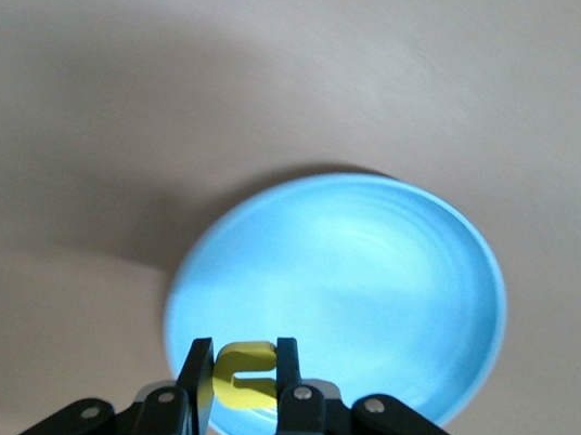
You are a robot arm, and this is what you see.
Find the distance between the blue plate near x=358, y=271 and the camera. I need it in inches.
About 10.1 in

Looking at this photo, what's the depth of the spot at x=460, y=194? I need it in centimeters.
About 24.9 cm

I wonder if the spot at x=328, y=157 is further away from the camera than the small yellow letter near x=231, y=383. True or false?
True

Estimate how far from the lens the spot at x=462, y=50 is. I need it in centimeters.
About 22.1 cm

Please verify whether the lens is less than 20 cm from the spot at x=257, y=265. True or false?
False

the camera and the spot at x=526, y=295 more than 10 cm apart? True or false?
True

